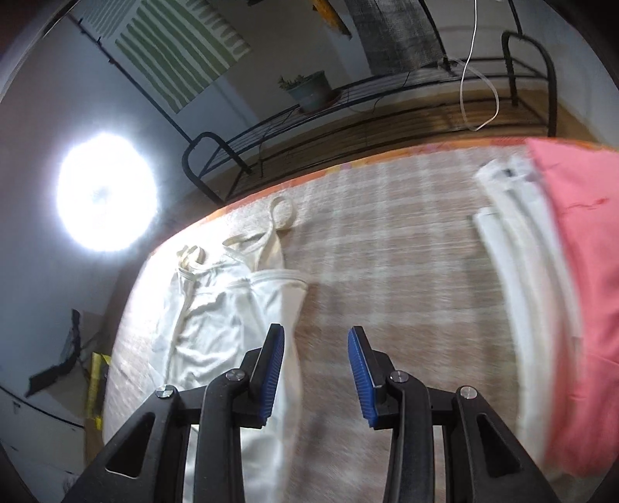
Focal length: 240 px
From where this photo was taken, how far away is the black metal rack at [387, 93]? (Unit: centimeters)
56.0 cm
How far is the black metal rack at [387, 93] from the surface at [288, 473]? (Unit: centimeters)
85.7 cm
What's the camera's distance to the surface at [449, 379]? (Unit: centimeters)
11.7 cm
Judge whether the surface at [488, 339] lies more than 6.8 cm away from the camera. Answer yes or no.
yes
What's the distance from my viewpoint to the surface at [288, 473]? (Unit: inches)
5.1 in
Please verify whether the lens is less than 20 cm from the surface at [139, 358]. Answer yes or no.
no
